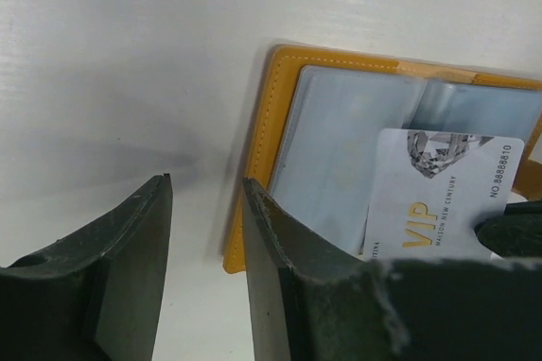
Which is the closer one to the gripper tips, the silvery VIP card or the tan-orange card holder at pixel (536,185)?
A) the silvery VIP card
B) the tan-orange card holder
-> A
